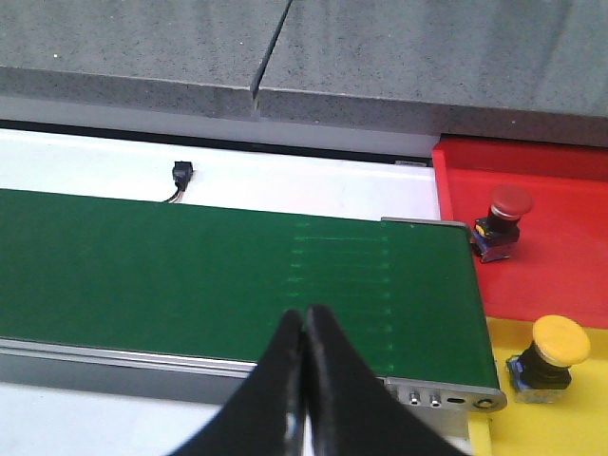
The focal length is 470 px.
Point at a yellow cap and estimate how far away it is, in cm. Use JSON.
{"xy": [562, 342], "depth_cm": 33.0}
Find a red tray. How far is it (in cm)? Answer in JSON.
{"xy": [556, 271], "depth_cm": 47.0}
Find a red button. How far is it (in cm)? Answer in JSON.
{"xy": [511, 199], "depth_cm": 43.1}
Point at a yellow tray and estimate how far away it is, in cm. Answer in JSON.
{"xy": [568, 427], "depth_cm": 36.3}
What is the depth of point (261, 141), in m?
0.597
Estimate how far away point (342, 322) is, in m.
0.346
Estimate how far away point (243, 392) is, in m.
0.078
